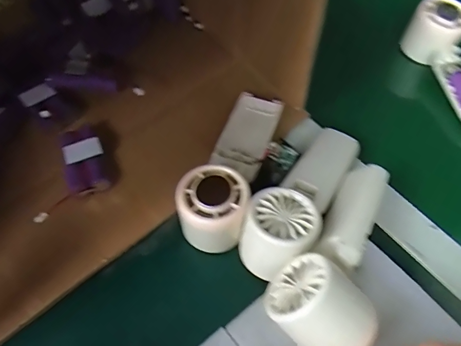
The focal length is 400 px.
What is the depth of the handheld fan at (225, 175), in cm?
34.7
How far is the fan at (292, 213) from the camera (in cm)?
34.0
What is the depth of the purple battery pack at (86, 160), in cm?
35.0
